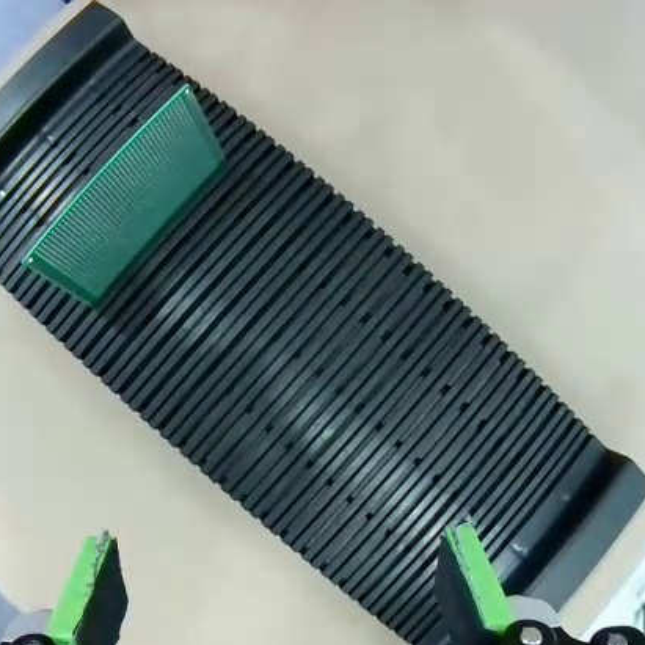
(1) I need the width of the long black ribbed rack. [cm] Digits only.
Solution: 17.6
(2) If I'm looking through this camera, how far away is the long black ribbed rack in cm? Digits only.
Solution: 32.8
